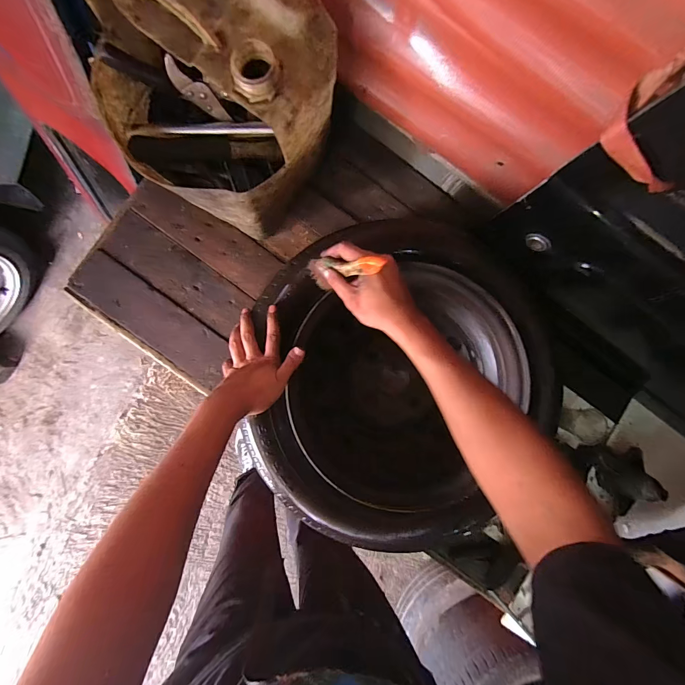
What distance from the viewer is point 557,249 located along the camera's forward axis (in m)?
0.56

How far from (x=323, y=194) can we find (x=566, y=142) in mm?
422

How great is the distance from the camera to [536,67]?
0.38 meters

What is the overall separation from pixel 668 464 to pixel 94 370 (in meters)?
1.80

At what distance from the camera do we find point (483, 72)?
1.372 feet

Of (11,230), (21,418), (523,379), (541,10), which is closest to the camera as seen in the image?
(541,10)

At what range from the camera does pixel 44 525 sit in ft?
4.03

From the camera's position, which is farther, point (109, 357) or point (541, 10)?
point (109, 357)

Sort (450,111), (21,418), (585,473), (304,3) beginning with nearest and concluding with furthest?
(304,3) → (450,111) → (585,473) → (21,418)

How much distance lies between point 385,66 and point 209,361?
568mm

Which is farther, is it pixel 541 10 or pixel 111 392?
pixel 111 392

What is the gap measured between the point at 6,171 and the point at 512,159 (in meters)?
1.39

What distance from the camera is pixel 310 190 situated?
69.0 centimetres

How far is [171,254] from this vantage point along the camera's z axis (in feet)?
2.15

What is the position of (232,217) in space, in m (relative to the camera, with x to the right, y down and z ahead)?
(-0.187, -0.212, 0.570)

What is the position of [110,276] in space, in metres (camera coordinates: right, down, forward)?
(-0.439, -0.125, 0.639)

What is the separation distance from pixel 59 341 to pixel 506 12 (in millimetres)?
1611

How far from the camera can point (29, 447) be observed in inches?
50.74

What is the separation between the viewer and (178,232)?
25.84 inches

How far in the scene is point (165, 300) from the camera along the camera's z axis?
649 millimetres

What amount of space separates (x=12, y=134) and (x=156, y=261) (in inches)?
32.95

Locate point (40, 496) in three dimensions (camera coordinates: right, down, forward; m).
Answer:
(-1.146, 0.584, 1.280)

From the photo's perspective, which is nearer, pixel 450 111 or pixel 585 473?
pixel 450 111
